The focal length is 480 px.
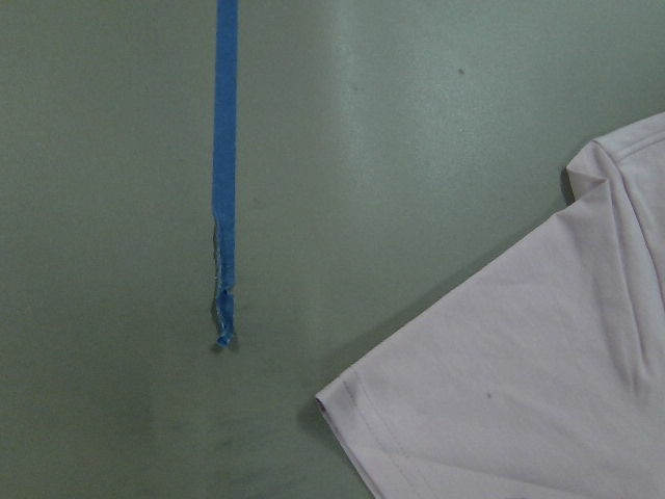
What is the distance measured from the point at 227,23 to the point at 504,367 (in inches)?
8.24

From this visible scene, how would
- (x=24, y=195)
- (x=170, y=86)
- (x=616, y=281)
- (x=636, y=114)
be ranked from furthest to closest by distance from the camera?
(x=636, y=114) > (x=616, y=281) > (x=170, y=86) > (x=24, y=195)

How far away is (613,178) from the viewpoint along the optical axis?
259 millimetres

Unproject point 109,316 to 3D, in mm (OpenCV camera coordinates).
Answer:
(-90, 26, 195)

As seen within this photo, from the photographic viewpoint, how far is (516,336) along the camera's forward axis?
227 millimetres

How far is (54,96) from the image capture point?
0.209 meters

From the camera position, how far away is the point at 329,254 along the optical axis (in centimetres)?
21.8

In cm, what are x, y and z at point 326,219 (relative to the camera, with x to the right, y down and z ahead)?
(-0.3, -1.5, 22.2)

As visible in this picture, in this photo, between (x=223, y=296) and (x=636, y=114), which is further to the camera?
(x=636, y=114)

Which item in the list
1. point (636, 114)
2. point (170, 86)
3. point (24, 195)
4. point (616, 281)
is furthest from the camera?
point (636, 114)

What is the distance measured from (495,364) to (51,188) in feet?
0.682

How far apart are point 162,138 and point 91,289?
0.072 m

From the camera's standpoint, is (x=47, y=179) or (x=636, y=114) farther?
(x=636, y=114)

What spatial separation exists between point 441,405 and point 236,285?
0.341 ft

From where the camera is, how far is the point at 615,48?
0.279 m

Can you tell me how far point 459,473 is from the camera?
0.207 meters

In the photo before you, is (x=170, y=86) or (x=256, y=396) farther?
(x=170, y=86)

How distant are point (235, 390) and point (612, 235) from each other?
203mm

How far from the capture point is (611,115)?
0.268 meters

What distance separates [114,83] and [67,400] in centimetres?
13.6

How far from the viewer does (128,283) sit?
199mm

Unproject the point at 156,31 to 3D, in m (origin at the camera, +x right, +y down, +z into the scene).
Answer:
(-0.082, -0.103, 0.225)

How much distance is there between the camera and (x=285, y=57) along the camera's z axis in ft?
0.773
